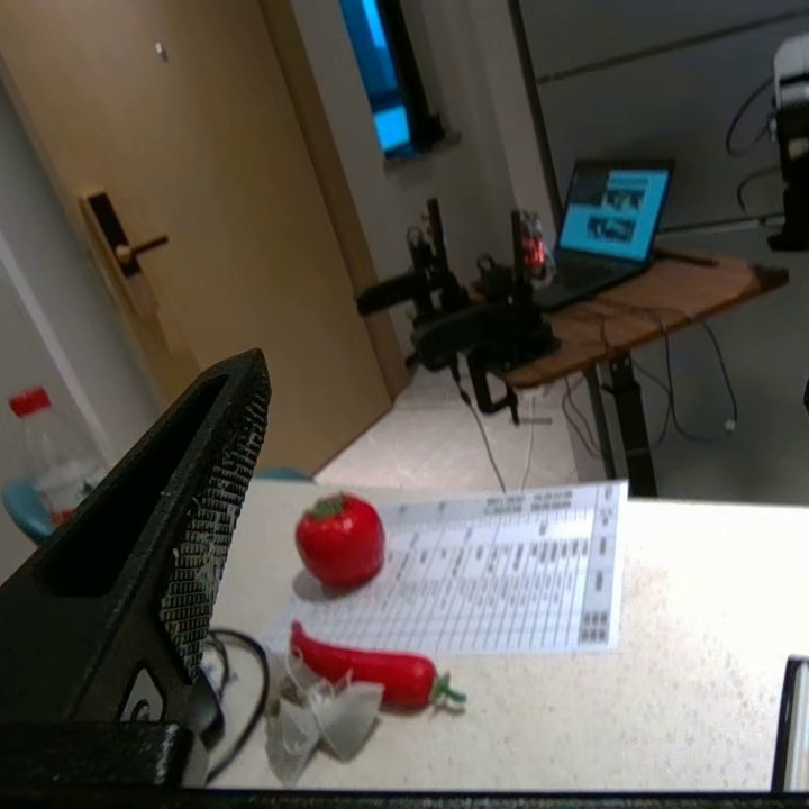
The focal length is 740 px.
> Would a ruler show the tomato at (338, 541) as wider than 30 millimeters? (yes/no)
Yes
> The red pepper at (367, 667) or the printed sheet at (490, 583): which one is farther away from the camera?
The printed sheet
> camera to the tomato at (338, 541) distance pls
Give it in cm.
Approximately 60.8 centimeters
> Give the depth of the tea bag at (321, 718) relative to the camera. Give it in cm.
Approximately 47.1 centimeters
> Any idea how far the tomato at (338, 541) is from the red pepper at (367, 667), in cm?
Approximately 13.8 centimeters
